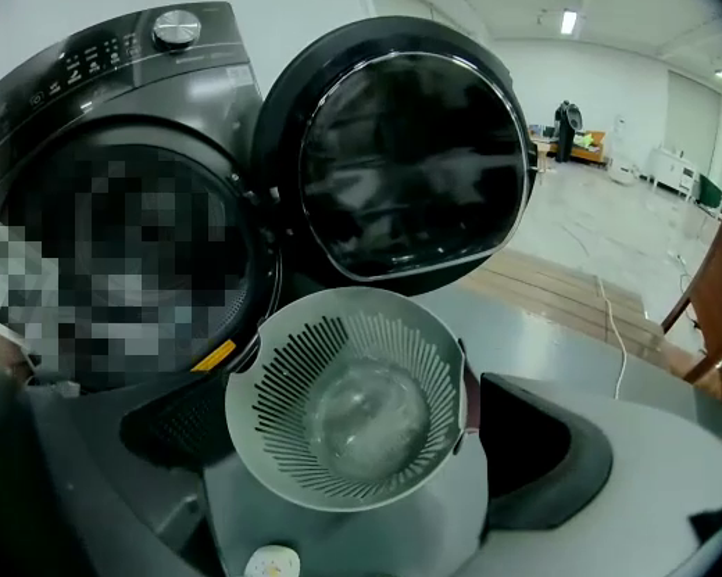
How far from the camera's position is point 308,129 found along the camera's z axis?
201 millimetres

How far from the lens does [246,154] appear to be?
0.846 ft

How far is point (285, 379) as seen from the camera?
0.42m

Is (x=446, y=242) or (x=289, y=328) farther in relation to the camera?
(x=289, y=328)

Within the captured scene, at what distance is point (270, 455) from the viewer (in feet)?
0.84

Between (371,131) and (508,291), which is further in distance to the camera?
(508,291)

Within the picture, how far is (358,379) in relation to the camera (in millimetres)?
550

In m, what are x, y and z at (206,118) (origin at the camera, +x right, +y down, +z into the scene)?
(-0.210, -0.233, 0.191)

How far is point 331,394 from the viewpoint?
0.53m

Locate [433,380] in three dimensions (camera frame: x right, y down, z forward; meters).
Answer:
(0.139, 0.175, 0.376)

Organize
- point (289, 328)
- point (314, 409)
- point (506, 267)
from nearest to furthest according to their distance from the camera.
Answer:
1. point (289, 328)
2. point (314, 409)
3. point (506, 267)

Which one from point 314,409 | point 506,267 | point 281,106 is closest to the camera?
point 281,106

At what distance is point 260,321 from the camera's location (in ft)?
1.21

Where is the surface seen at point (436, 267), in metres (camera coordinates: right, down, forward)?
(0.122, -0.034, 0.329)

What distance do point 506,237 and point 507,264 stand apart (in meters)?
0.82

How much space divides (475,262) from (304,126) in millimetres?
402

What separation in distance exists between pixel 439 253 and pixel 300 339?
0.32m

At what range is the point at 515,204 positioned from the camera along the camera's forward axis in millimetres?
284

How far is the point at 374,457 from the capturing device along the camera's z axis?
1.354 ft

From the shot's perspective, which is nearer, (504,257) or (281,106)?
(281,106)

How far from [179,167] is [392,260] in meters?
0.34

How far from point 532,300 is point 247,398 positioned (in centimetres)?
100.1

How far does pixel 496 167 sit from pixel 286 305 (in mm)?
431
